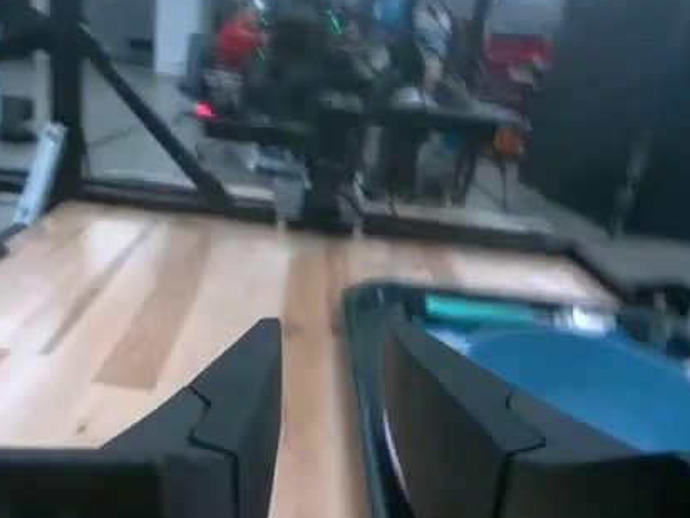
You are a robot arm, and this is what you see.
**Give the depth of point 449,466 relative to the camera. (in inches)**
3.0 inches

**Camera-to-point 588,166 range? (in inches)**
169.1 inches

**Do you think point 350,188 or point 332,114 is closer to the camera?**
point 332,114

